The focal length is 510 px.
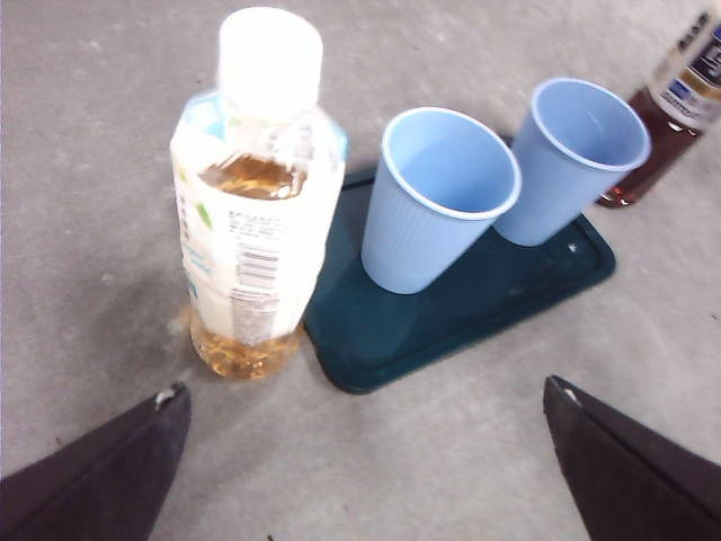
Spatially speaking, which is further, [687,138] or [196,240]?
[687,138]

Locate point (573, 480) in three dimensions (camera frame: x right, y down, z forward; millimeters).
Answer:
(43, 44, 107)

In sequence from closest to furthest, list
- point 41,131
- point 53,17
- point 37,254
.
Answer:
point 37,254, point 41,131, point 53,17

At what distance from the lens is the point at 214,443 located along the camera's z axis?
28.9 cm

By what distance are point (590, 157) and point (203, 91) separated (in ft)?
1.020

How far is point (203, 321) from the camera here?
26.7cm

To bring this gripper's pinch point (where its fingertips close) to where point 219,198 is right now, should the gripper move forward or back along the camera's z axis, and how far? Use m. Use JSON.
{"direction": "forward", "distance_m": 0.051}

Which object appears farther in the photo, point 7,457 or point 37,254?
point 37,254

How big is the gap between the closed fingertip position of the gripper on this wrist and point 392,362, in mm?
214

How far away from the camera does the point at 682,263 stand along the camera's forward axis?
0.454m

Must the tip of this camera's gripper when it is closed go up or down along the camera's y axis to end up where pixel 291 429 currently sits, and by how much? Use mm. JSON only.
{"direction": "down", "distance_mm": 64}

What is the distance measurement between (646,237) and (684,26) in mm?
421

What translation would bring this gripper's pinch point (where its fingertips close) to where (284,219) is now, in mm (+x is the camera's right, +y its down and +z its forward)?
(-31, -48, 59)

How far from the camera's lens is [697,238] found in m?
0.476

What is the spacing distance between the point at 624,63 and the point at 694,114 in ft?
0.916

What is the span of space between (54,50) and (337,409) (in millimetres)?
362

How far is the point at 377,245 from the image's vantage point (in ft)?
1.086

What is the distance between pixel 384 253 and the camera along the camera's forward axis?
32.9cm

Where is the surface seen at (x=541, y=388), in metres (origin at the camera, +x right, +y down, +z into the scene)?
(0.119, 0.081, 0.356)

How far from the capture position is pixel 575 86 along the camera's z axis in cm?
36.2

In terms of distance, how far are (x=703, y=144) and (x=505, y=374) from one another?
15.64 inches

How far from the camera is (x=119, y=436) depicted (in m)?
0.095

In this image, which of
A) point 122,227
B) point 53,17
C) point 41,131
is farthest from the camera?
point 53,17

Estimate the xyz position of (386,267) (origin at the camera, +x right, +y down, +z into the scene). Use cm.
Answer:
(1.2, -0.2, 34.1)

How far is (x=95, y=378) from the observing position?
0.292 metres

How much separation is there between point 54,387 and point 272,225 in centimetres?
19.0

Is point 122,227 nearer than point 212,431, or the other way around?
point 212,431
